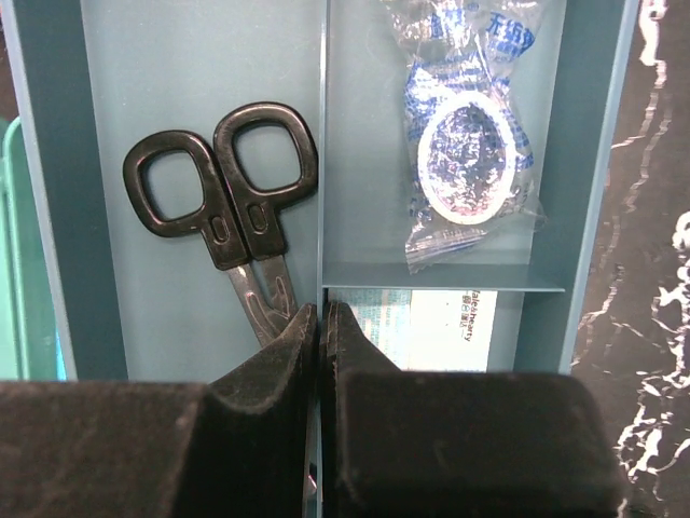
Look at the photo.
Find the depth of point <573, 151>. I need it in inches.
4.7 in.

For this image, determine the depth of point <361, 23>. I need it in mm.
118 mm.

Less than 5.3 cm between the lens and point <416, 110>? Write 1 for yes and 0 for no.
0

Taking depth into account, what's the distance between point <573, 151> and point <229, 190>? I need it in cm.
10.1 cm.

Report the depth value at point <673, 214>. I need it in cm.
30.5 cm.

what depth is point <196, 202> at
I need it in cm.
13.4 cm.

